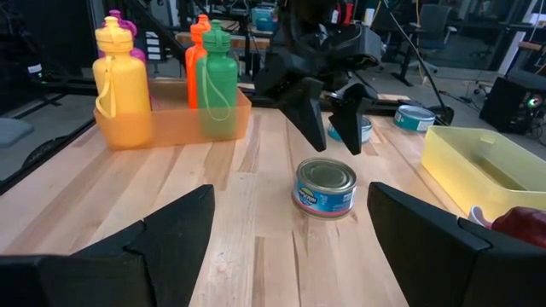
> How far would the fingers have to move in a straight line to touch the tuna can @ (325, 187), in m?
about 0.247 m
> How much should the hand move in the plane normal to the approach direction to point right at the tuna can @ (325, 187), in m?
right 0.056 m, down 0.108 m
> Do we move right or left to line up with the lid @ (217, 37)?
left
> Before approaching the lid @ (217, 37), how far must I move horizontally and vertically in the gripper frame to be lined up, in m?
left 0.101 m, up 0.071 m
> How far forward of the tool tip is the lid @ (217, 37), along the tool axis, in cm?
about 39.3 cm
